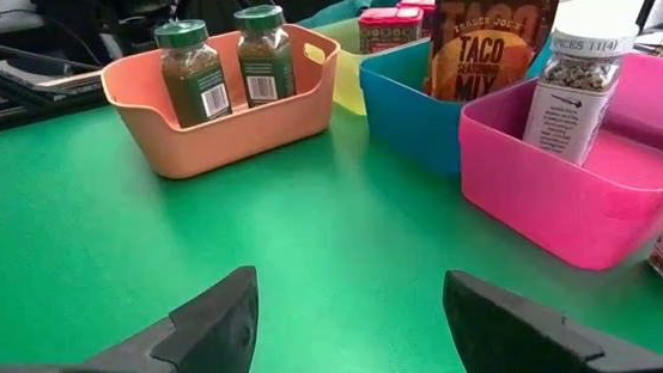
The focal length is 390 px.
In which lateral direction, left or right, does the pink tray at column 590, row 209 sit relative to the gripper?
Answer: right
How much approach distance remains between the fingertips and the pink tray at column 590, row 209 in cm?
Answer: 10.0 cm
